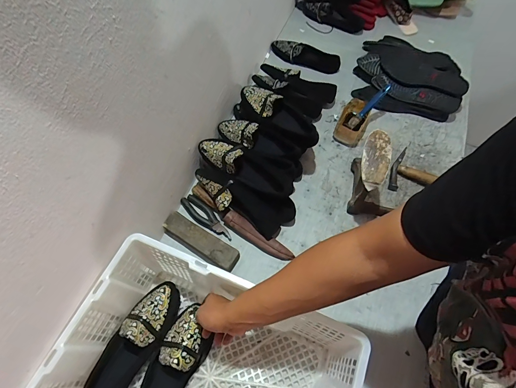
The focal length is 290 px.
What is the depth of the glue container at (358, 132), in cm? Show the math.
Edges: (362, 100), (342, 144)
True size ≈ 14.4 cm
Apparent size = √((362 − 342)² + (144 − 100)²) = 48 px
Distance = focal length × true size ÷ apparent size = 290 × 14.4 ÷ 48 = 87.0 cm
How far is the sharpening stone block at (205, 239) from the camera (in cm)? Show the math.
Edges: (165, 220), (236, 264)
True size ≈ 20.2 cm
Apparent size = √((236 − 165)² + (264 − 220)²) = 84 px
Distance = focal length × true size ÷ apparent size = 290 × 20.2 ÷ 84 = 69.7 cm
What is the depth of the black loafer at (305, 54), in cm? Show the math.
Edges: (270, 45), (340, 66)
True size ≈ 24.7 cm
Apparent size = √((340 − 270)² + (66 − 45)²) = 73 px
Distance = focal length × true size ÷ apparent size = 290 × 24.7 ÷ 73 = 98.1 cm
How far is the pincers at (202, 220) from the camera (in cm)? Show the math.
Edges: (181, 198), (231, 239)
True size ≈ 16.5 cm
Apparent size = √((231 − 181)² + (239 − 198)²) = 65 px
Distance = focal length × true size ÷ apparent size = 290 × 16.5 ÷ 65 = 73.6 cm
